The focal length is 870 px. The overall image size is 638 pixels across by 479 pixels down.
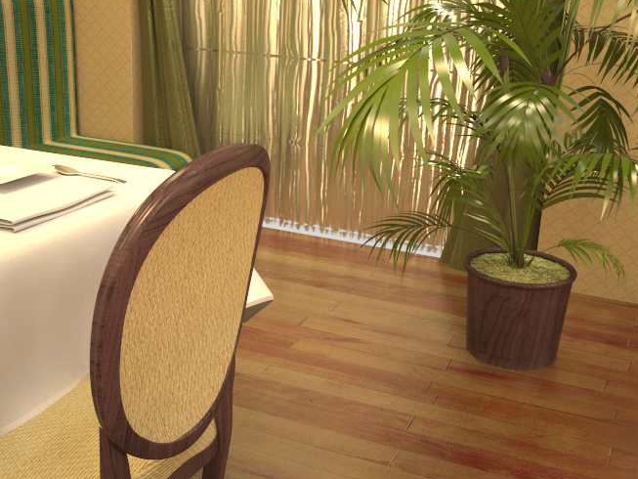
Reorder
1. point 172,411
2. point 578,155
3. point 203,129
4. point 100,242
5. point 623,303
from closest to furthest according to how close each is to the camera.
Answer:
point 172,411 → point 100,242 → point 578,155 → point 623,303 → point 203,129

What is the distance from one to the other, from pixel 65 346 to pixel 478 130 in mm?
1381

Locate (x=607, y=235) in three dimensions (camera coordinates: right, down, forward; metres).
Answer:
(1.08, -0.02, 3.25)

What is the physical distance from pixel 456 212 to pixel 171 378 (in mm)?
2057

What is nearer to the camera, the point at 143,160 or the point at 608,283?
the point at 608,283

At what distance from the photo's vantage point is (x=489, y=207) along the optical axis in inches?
108

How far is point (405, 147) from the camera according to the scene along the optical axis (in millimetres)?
3662

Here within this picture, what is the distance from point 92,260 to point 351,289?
1.87 m

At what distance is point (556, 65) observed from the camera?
3219 millimetres

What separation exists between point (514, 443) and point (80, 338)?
128 centimetres

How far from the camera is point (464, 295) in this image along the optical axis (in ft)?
10.8

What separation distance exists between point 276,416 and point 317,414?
0.11 meters

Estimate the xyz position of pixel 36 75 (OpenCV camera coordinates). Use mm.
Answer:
(-1229, -712, 3748)

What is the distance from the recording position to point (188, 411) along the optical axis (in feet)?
4.35

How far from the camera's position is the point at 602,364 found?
277 centimetres

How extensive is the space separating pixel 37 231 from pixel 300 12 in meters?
2.48

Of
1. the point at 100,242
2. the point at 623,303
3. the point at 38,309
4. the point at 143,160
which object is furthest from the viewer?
the point at 143,160

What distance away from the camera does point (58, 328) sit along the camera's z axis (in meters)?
1.44

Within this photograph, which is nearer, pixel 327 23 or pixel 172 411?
pixel 172 411

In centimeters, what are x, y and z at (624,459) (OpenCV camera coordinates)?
(79, 57, 224)

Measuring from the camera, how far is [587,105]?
10.3 feet

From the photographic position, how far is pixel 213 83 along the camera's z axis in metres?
3.95

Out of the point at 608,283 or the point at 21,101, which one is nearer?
the point at 608,283
